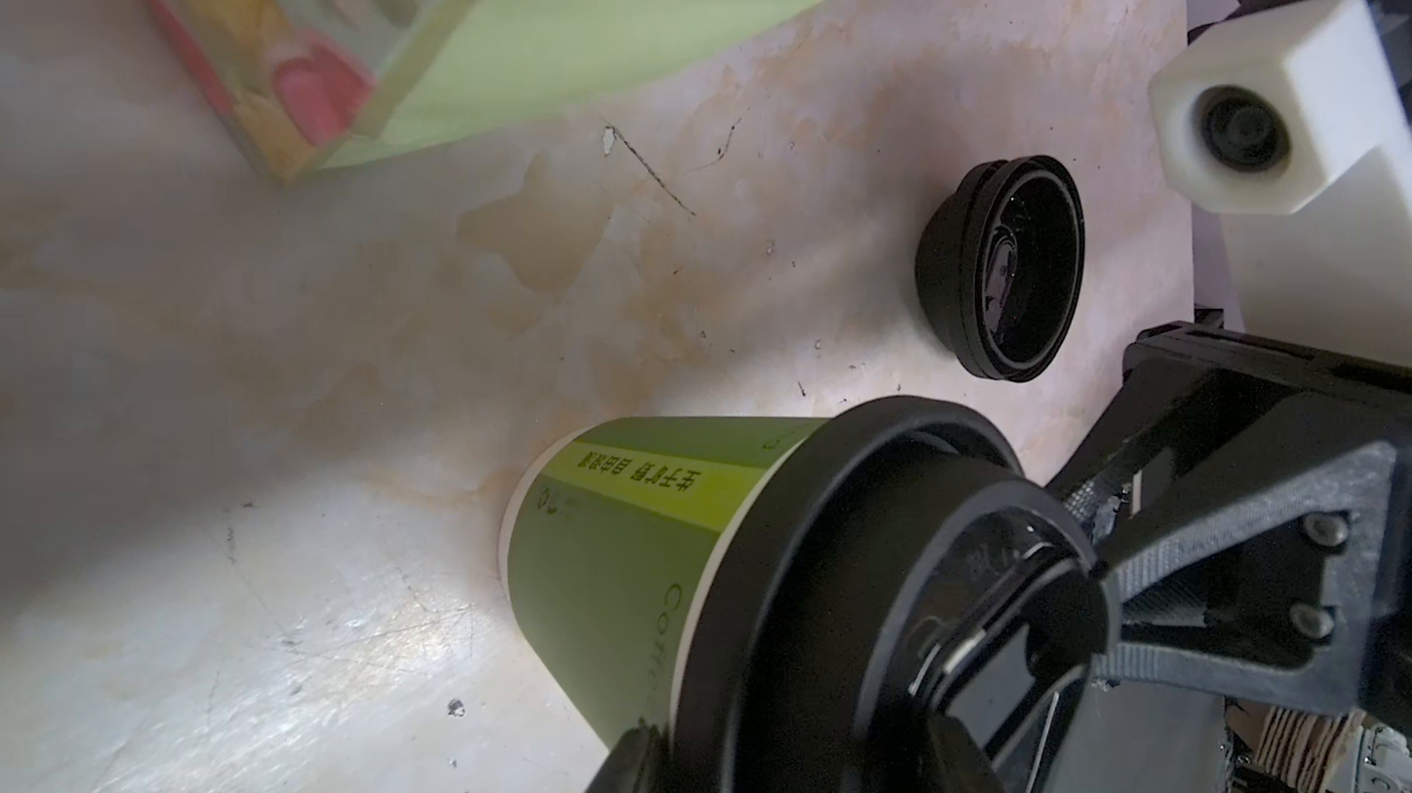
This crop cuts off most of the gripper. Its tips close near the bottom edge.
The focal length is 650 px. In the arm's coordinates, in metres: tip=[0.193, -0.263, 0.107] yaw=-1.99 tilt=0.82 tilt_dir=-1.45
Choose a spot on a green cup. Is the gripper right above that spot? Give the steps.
Green cup: at (627, 508)
Where the gripper would land: (778, 771)
Gap right in the image ≈ 0.001 m
Gap up in the image ≈ 0.029 m
Image right, in the arm's axes = (cos(yaw), sin(yaw)) = (cos(-1.99), sin(-1.99)) = (-0.407, -0.913)
Image up, in the arm's axes = (-sin(yaw), cos(yaw)) = (0.913, -0.407)
Move = gap right × image right + gap up × image up = 0.001 × (-0.407, -0.913) + 0.029 × (0.913, -0.407) = (0.026, -0.013) m
Goal = tip + move = (0.193, -0.263) + (0.026, -0.013) = (0.219, -0.276) m
Length of the move = √(0.026² + (-0.013)²) = 0.029 m
Lined up (within 0.02 m)? 0.029 ≥ 0.02, so no
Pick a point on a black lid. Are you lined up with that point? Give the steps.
Black lid: at (978, 236)
Where the gripper would land: (778, 771)
Gap right in the image ≈ 0.173 m
Gap up in the image ≈ 0.096 m
Image right, in the arm's axes = (cos(yaw), sin(yaw)) = (cos(-1.99), sin(-1.99)) = (-0.407, -0.913)
Image up, in the arm's axes = (-sin(yaw), cos(yaw)) = (0.913, -0.407)
Move = gap right × image right + gap up × image up = 0.173 × (-0.407, -0.913) + 0.096 × (0.913, -0.407) = (0.017, -0.197) m
Goal = tip + move = (0.193, -0.263) + (0.017, -0.197) = (0.210, -0.460) m
Length of the move = √(0.017² + (-0.197)²) = 0.198 m
Lined up (within 0.02 m)? 0.198 ≥ 0.02, so no
